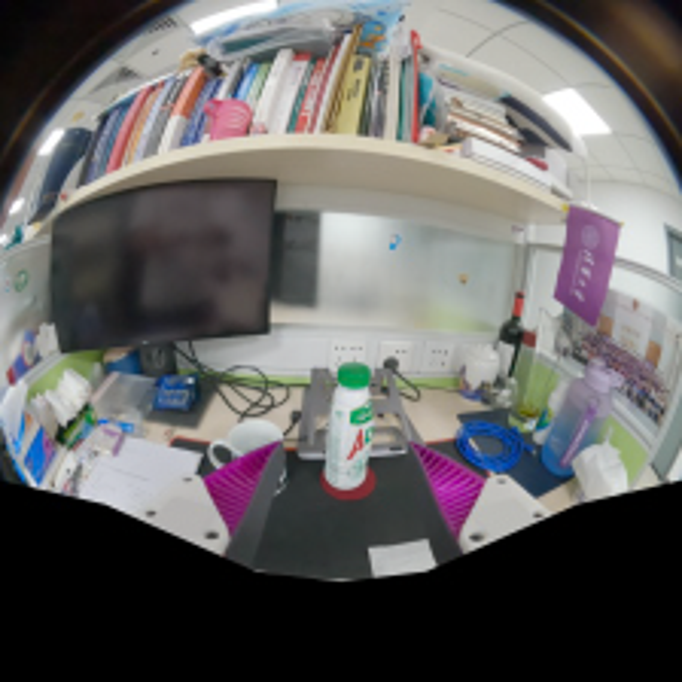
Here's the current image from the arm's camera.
Turn the photo upside down with a half-turn. Is the dark monitor at pixel column 178, row 260 then to the left or right of the white bottle at pixel column 351, row 424?
Answer:
right
Suppose a laser rangefinder on the camera measures both. Which reflection returns later, the dark bottle at pixel column 509, row 333 or the white bottle at pixel column 351, row 424?
Answer:
the dark bottle
Sorting by position in the frame with the lowest in the image listed first, which of the white bottle at pixel column 351, row 424 or the dark monitor at pixel column 178, row 260 comes first?
Answer:
the white bottle
In standard image pixel coordinates, would the check x(the white bottle at pixel column 351, row 424) < x(the dark monitor at pixel column 178, row 260) pass?
Answer:
no
